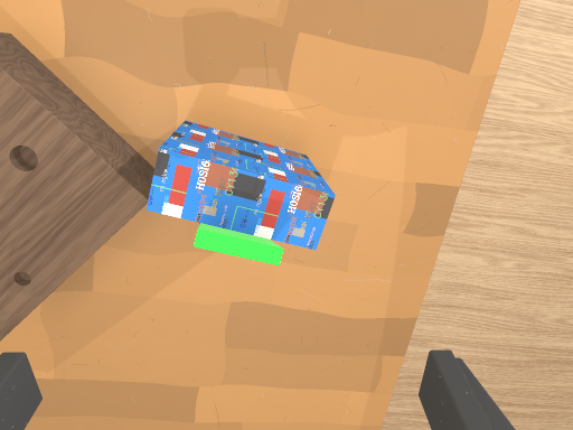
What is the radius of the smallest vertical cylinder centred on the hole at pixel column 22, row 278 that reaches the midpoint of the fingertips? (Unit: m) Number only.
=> 0.179
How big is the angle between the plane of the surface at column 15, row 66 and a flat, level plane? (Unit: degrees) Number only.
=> 90
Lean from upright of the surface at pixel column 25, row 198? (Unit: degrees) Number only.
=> 90
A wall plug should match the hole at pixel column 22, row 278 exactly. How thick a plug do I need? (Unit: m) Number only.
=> 0.012
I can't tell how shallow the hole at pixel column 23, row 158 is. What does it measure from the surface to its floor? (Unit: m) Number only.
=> 0.014
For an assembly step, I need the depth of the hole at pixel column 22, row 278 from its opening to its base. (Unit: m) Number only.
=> 0.008
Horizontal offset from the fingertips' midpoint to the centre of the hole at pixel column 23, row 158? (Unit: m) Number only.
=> 0.142
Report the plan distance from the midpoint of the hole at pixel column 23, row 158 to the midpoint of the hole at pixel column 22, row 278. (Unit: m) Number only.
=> 0.093
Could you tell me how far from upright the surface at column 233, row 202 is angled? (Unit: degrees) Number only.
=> 90
